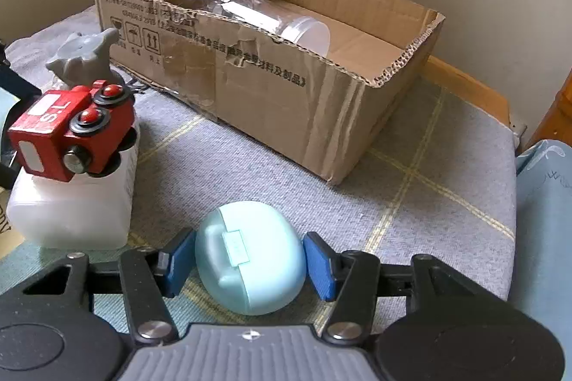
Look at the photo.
width of the light blue oval case	44 millimeters
farther of the box and the white container seen at (82, 213)	the box
